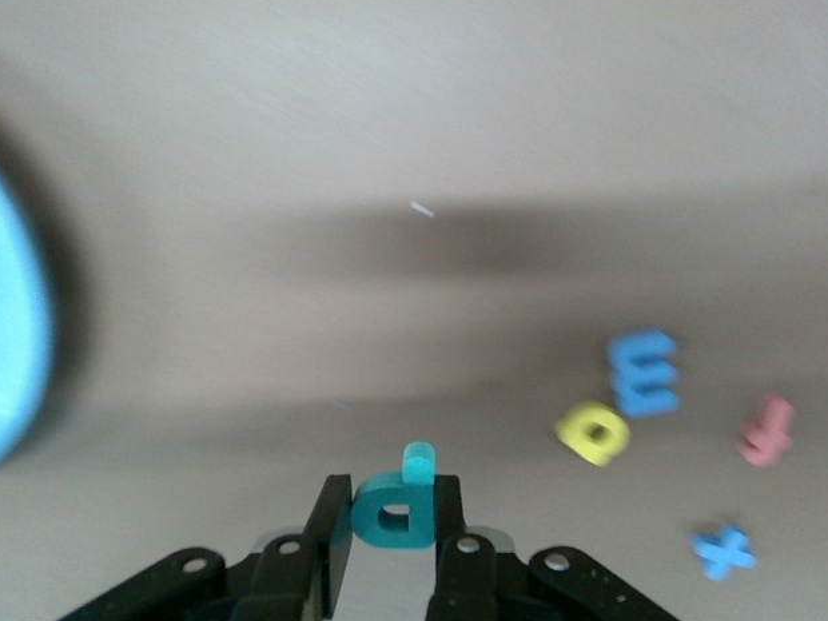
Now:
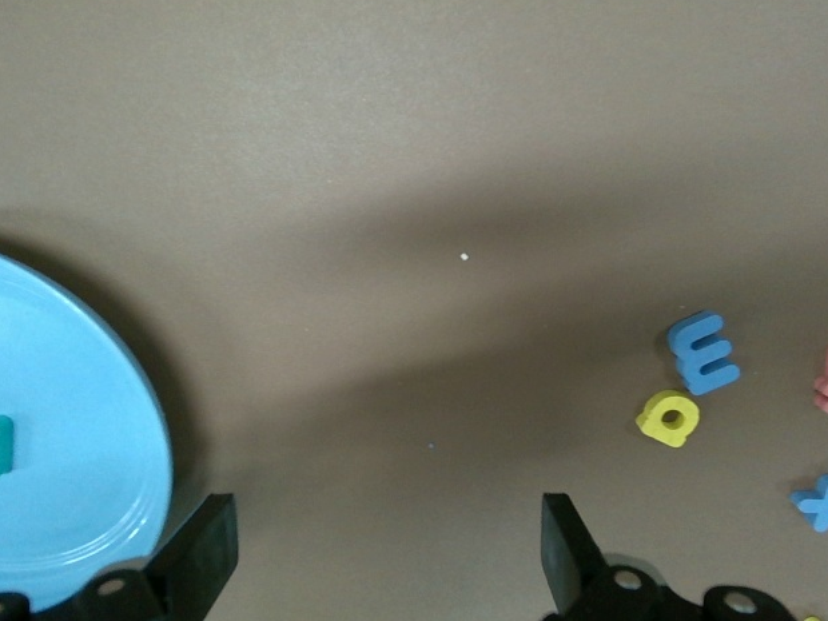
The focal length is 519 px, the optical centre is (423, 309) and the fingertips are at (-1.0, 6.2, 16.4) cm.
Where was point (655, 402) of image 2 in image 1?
[584, 412]
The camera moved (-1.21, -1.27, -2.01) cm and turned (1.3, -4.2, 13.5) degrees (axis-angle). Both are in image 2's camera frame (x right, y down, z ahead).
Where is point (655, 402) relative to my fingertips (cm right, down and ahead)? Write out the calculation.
Match in image 1: (584, 412)
Lens distortion: small
With the camera's turn undone = (584, 412) rotated by (-1.3, 4.2, -13.5) degrees = (649, 381)
Shift in y = 381 - 402 = -21 px
Pixels from centre = 381 - 309 = 72 px
Depth = (focal length * move down - pixels from centre * move ahead) / shift = (519 * (-1.27) - 72 * (-2.01)) / (-21) = (-659.13 - (-144.72)) / (-21) = -514.41 / (-21) = 24.5 cm
Right of the camera = (x - centre x) * depth / focal length = (655 - 423) * 24.5 / 519 = 11.0 cm
Down from the camera = (y - centre y) * depth / focal length = (402 - 309) * 24.5 / 519 = 4.4 cm
From the fingertips = (right, down, depth) - fingertips = (11.0, 4.4, 24.5) - (-1.0, 6.2, 16.4) = (12.0, -1.8, 8.1) cm
Would the fingertips close on that exact spot? no
